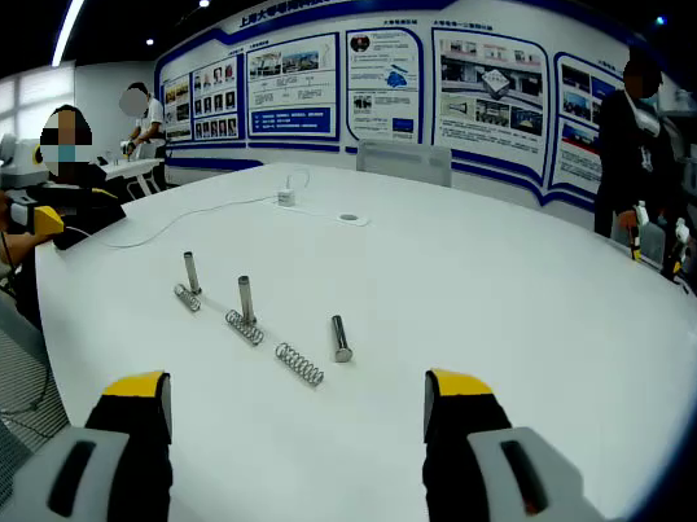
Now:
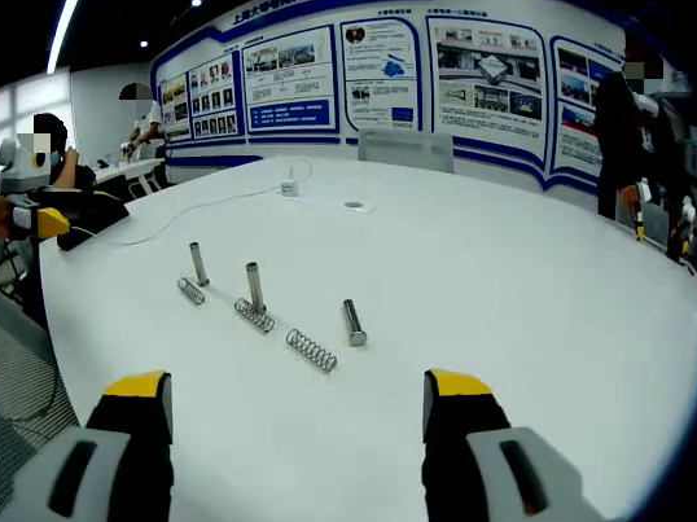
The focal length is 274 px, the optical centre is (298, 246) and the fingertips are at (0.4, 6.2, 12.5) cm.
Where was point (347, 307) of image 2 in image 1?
[335, 323]
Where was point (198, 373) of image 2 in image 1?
[193, 380]
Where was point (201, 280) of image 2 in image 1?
[194, 288]
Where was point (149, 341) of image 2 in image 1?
[143, 344]
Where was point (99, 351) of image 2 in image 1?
[91, 354]
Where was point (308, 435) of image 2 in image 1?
[294, 446]
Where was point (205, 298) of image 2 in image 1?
[200, 306]
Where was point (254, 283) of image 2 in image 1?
[245, 296]
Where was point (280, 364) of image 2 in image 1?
[269, 376]
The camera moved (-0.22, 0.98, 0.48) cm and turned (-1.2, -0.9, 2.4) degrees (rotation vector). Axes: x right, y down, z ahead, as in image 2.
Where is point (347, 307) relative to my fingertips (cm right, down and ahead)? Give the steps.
Same point in image 1: (335, 323)
Lens distortion: small
With the camera's turn undone = (335, 323) rotated by (1.2, 0.9, -2.4) degrees = (342, 315)
Disparity in y = 315 - 307 = 8 px, too small to triangulate
Estimated depth: about 27.1 cm
Right of the camera: about 5.0 cm
Down from the camera: about 6.2 cm
From the fingertips = (right, down, depth) - fingertips = (5.0, 6.2, 27.1) - (0.4, 6.2, 12.5) = (4.6, 0.0, 14.6) cm
Between the fingers? no
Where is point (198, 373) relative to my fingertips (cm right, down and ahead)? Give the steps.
Same point in image 1: (193, 380)
Lens distortion: too large to triangulate
Estimated depth: about 21.2 cm
Right of the camera: about -8.8 cm
Down from the camera: about 11.2 cm
From the fingertips = (right, down, depth) - fingertips = (-8.8, 11.2, 21.2) - (0.4, 6.2, 12.5) = (-9.2, 5.0, 8.7) cm
Between the fingers? no
